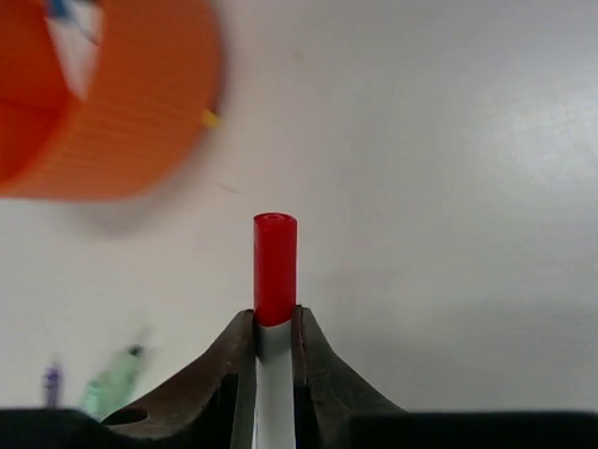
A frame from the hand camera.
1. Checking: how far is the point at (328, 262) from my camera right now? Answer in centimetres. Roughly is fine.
24
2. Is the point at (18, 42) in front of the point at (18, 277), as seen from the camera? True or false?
true
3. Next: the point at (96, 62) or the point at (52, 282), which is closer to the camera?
point at (96, 62)
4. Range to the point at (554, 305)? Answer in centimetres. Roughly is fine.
20
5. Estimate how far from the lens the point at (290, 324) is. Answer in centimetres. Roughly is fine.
14
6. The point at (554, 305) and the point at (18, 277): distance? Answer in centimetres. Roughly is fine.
34
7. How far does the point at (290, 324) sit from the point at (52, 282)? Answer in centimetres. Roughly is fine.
25
